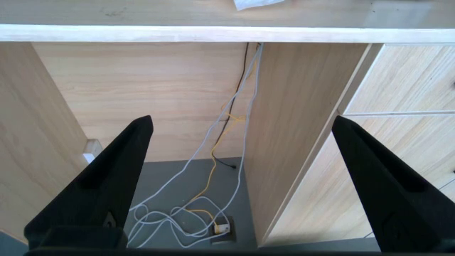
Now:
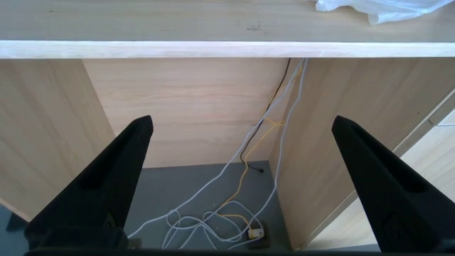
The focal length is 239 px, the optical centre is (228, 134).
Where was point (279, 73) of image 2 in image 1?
[238, 68]
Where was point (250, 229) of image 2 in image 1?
[215, 224]
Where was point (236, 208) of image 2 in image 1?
[204, 203]
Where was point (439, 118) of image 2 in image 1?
[344, 107]
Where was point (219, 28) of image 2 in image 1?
[78, 13]
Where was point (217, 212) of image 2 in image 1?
[185, 208]
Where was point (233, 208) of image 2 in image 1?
[201, 204]
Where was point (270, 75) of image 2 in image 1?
[229, 70]
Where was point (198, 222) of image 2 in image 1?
[165, 217]
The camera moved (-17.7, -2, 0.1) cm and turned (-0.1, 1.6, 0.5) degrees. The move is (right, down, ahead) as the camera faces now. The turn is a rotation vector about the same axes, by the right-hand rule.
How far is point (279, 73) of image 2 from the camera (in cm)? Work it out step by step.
In image 1: (238, 68)
Lens distortion: small
Without the rotation = (238, 68) rotated by (0.1, -1.6, -0.5) degrees = (231, 68)
Shift in x = 231 - 279 = -48 px
Pixels from centre = 231 - 228 = 3 px
Depth = (focal length * move right - pixels from centre * move ahead) / shift = (239 * (-17.7) - 3 * 0.1) / (-48) = (-4230.3 - 0.3) / (-48) = -4230.6 / (-48) = 88.1 cm
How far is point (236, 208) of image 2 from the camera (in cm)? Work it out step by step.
In image 1: (204, 203)
Lens distortion: small
Without the rotation = (204, 203) rotated by (0.1, -1.6, -0.5) degrees = (198, 203)
Shift in x = 198 - 236 = -38 px
Pixels from centre = 198 - 228 = -30 px
Depth = (focal length * move right - pixels from centre * move ahead) / shift = (239 * (-17.7) - (-30) * 0.1) / (-38) = (-4230.3 - (-3)) / (-38) = -4227.3 / (-38) = 111.2 cm
